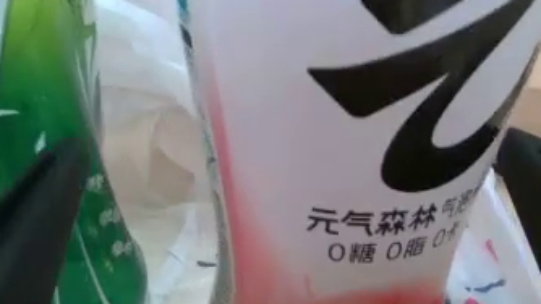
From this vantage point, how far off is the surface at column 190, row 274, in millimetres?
226
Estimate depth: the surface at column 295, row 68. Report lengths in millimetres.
72
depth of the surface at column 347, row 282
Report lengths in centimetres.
9.9
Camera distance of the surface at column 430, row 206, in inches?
3.5
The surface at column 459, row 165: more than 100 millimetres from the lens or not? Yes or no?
no
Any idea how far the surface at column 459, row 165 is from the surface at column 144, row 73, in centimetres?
17.7
